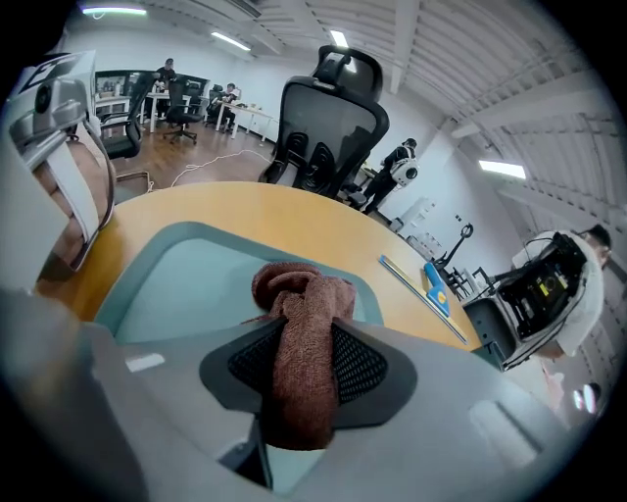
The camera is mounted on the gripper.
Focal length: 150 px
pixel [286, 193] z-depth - 284 mm
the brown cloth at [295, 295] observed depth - 118 mm
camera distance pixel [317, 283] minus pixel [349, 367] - 46 mm
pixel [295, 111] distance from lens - 535 mm
